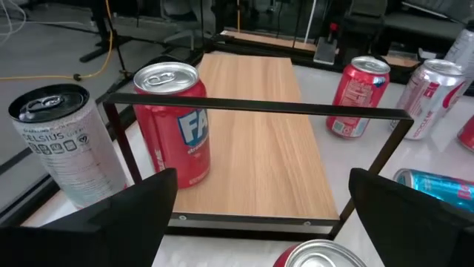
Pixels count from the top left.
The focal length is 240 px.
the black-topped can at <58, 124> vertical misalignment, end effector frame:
Up: 3 mm
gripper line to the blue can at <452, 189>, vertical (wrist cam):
Down: 96 mm
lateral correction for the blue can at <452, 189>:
Right: 236 mm
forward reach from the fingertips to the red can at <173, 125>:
91 mm
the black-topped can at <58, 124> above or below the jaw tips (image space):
Above
